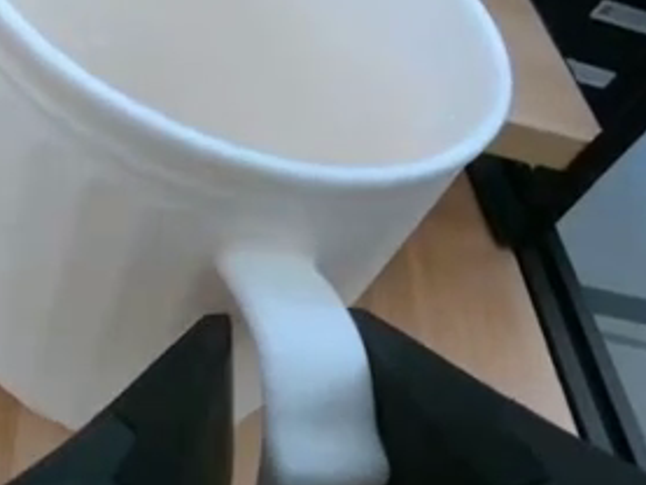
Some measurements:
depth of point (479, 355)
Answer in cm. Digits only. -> 21.7
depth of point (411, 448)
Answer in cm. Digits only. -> 7.8
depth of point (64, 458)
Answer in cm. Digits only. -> 6.4
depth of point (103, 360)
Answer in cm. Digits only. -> 12.3
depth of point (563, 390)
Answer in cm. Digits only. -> 22.1
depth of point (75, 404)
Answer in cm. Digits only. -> 13.3
